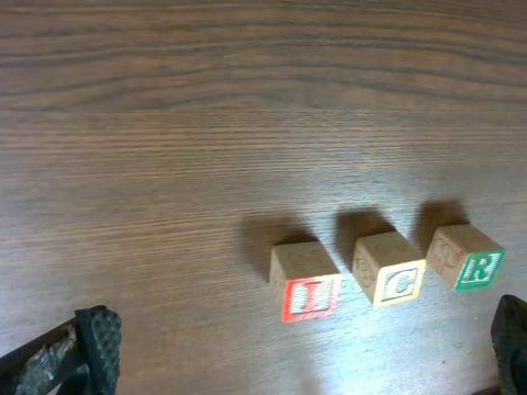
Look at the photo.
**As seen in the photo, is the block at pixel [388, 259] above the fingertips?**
yes

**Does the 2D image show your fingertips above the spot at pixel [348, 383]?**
yes

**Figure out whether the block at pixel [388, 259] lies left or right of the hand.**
right

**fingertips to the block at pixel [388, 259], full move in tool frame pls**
5.3 cm to the right, then 4.7 cm down, then 9.4 cm forward

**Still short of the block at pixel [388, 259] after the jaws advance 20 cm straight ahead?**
no

